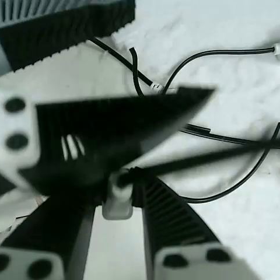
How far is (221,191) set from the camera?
9.73 inches

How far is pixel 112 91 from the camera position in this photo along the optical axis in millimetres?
271

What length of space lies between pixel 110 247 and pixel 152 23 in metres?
0.231

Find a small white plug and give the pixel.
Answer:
(116, 205)

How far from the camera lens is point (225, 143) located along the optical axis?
0.255m

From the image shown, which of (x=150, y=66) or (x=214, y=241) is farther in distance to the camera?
(x=150, y=66)

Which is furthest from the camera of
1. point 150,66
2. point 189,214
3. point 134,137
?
point 150,66

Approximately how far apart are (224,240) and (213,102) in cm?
13.0

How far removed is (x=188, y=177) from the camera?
0.251 metres

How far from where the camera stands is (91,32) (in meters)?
0.108

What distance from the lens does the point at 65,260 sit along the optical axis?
0.248 feet

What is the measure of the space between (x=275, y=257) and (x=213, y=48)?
205mm

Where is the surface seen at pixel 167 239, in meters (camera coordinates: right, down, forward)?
(0.009, 0.033, 0.087)

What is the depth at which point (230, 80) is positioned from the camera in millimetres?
267

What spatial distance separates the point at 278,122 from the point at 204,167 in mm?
83

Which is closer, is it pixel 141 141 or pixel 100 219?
pixel 141 141

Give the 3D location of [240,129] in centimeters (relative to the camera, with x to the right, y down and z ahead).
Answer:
(9.6, -1.0, 25.7)

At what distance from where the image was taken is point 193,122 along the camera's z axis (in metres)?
0.260
